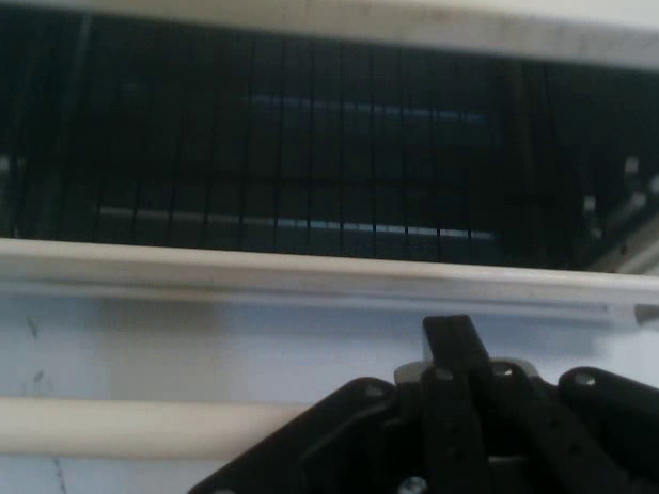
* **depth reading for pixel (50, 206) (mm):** 452
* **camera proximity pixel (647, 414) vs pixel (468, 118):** pixel (647, 414)
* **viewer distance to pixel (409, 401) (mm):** 135
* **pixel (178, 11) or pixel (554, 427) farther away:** pixel (178, 11)
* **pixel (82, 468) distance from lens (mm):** 410
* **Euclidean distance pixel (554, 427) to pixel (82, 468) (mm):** 372
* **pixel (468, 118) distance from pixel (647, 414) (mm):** 434
